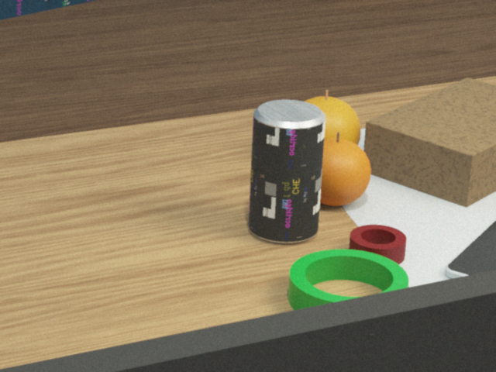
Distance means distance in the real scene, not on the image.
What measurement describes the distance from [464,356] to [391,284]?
553 millimetres

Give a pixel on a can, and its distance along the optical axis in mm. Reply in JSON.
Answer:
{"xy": [286, 171], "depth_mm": 1320}

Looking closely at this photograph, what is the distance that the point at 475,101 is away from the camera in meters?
1.56

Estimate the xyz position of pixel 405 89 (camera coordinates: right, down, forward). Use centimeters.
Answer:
(19.0, -11.6, 175.8)

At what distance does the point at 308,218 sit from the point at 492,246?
17.3cm

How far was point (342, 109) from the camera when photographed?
1.50 m

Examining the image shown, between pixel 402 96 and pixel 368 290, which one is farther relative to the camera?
pixel 402 96

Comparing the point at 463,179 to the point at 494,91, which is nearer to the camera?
the point at 463,179

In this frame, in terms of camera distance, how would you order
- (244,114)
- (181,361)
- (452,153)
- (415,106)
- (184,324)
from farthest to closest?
(244,114), (415,106), (452,153), (184,324), (181,361)

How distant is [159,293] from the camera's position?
125.7cm

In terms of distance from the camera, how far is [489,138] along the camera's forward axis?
4.809 feet

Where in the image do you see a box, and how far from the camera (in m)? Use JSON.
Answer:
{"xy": [439, 143], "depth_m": 1.447}

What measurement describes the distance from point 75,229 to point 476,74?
256.6 cm

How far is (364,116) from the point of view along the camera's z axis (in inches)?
65.68

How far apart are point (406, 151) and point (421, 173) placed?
0.089 ft

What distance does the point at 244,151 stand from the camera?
1.56 meters

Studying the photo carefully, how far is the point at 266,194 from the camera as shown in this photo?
4.377ft

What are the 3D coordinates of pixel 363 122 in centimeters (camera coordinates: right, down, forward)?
(13.0, -7.1, 165.0)

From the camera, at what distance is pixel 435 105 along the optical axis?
1546mm
